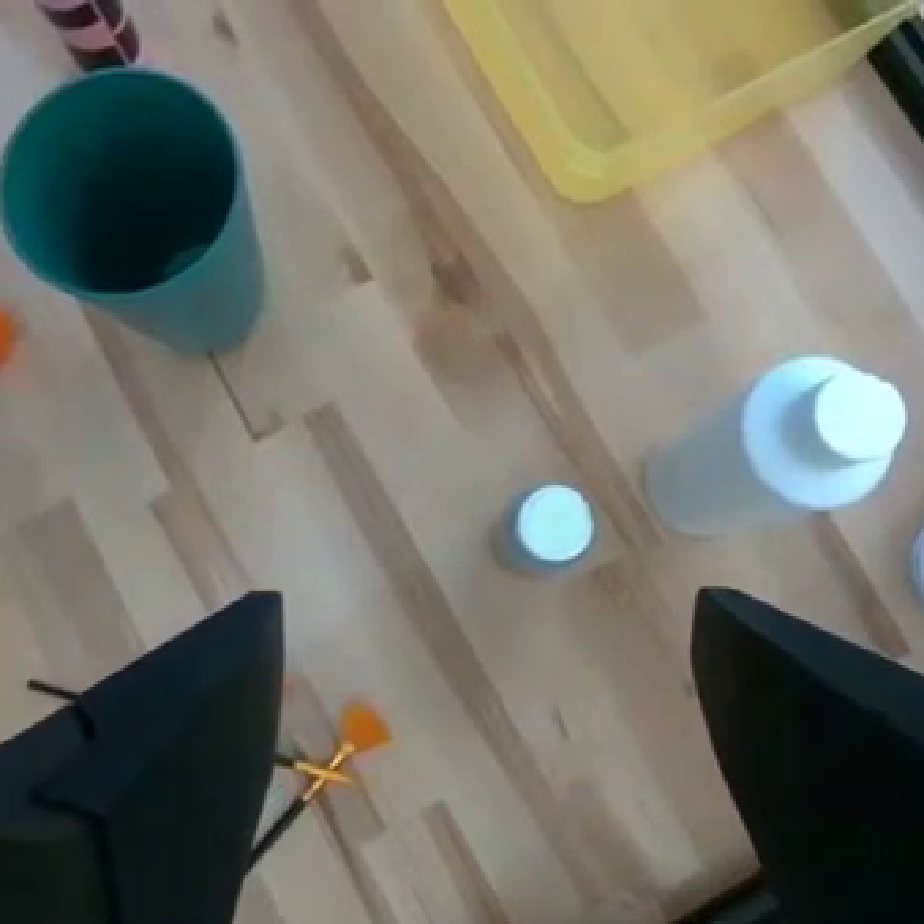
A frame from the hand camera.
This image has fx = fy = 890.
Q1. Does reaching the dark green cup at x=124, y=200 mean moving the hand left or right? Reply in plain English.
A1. In the photo, the dark green cup at x=124, y=200 is found to the left of the gripper.

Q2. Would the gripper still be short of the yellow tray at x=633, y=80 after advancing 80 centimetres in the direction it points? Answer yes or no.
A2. no

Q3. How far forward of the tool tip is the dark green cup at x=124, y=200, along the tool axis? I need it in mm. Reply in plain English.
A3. For the fingertips to be even with the dark green cup at x=124, y=200, the arm must advance 298 millimetres.

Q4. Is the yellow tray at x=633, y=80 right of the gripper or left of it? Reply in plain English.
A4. To grasp the yellow tray at x=633, y=80, the jaws have to slide right.

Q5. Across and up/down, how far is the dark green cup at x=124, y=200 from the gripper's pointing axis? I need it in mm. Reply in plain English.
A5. Aligning the claw with the dark green cup at x=124, y=200 in gripper coordinates takes 139 millimetres to the left and 36 millimetres up.

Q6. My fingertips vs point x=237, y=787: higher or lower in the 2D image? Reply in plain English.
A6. The fingertips are higher in the 2D image.

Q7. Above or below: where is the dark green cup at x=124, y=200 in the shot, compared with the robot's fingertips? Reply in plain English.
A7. The dark green cup at x=124, y=200 appears above the robot's fingertips in the shot.

